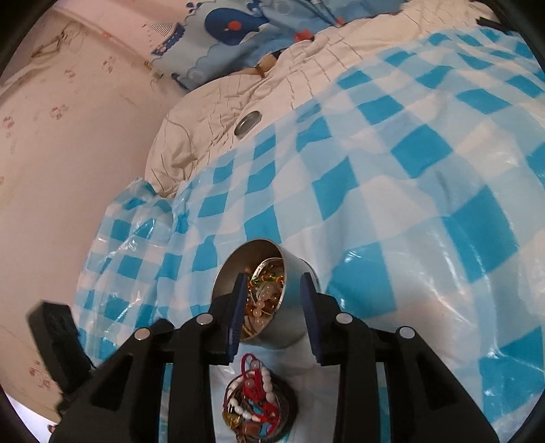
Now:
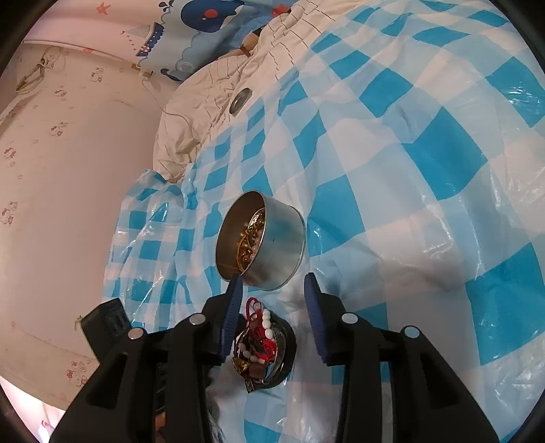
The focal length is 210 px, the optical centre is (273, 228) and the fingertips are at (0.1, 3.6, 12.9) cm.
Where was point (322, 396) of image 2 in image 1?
out of view
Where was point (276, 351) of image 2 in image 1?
[279, 416]
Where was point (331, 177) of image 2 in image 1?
[361, 242]
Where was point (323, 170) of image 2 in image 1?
[352, 232]
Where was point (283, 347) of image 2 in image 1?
[286, 412]
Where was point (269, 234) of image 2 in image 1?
[286, 301]
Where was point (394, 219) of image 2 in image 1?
[426, 299]
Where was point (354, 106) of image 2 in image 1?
[386, 159]
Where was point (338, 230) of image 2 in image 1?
[365, 303]
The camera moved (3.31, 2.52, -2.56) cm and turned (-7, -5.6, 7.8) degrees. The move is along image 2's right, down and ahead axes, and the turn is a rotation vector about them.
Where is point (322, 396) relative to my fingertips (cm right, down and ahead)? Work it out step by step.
Match in image 1: out of view, so can't triangulate
Depth ≈ 11.6 cm
Right of the camera ≈ 3.6 cm
Down from the camera ≈ 12.4 cm
Offset = (right, down, depth) − fingertips = (3.6, 12.4, 11.6) − (0.1, 3.6, 12.9) = (3.5, 8.8, -1.3) cm
Between the fingers? no
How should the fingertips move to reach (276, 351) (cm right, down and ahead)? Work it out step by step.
Match in image 1: (279, 416)
Lens distortion: too large to triangulate
Depth ≈ 16.5 cm
Right of the camera ≈ 0.2 cm
Down from the camera ≈ 11.0 cm
Offset = (right, down, depth) − fingertips = (0.2, 11.0, 16.5) − (0.1, 3.6, 12.9) = (0.1, 7.4, 3.6) cm
Between the fingers? no
